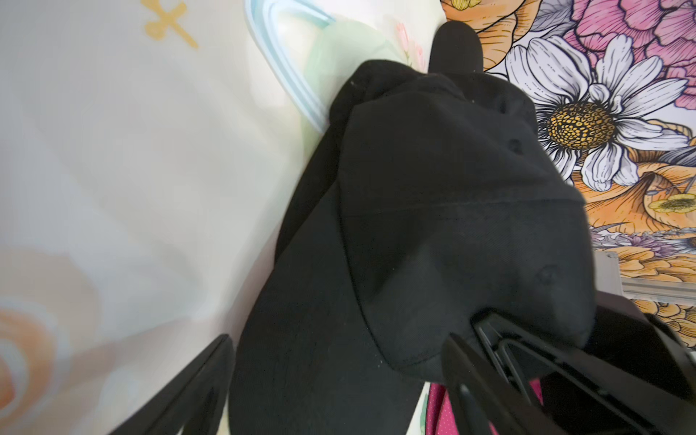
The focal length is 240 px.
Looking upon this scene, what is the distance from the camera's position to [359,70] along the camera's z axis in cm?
19.1

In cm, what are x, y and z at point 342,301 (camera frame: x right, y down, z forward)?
(0.1, 5.1, 14.6)

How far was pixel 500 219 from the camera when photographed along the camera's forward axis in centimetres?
12.4

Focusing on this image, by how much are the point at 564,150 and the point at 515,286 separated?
1.567ft

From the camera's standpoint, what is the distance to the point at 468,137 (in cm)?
14.2

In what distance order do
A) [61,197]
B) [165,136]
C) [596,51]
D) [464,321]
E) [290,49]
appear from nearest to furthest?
[61,197], [165,136], [464,321], [290,49], [596,51]

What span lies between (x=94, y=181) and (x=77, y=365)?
59mm

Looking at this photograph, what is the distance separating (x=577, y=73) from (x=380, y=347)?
0.460 metres

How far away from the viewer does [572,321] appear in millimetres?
117

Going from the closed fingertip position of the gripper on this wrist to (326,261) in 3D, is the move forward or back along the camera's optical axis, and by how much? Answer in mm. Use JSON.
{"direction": "forward", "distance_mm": 50}

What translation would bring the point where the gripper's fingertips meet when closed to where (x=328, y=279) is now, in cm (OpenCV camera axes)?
(-0.7, -1.2, 4.9)

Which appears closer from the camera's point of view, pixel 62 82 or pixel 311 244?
pixel 62 82

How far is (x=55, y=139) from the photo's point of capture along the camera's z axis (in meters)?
0.082

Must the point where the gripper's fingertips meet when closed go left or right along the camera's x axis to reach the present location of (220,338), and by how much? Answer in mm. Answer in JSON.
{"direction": "left", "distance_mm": 43}

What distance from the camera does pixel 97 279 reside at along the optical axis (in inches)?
3.43

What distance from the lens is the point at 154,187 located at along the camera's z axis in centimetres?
10.1

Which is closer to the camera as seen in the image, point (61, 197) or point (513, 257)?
point (61, 197)

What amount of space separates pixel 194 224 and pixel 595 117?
1.857ft

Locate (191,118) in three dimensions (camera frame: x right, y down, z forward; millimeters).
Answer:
(-68, -39, 112)

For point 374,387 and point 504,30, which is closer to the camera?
point 374,387

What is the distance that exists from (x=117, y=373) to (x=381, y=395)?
13.8 centimetres

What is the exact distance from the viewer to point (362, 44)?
207mm

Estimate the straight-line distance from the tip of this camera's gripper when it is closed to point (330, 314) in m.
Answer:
0.047

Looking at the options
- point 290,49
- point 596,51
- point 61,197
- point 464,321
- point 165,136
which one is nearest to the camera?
point 61,197

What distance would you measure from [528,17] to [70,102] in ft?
1.537

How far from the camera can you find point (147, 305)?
0.317 ft

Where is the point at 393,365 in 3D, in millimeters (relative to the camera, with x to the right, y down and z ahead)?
(33, 91, 152)
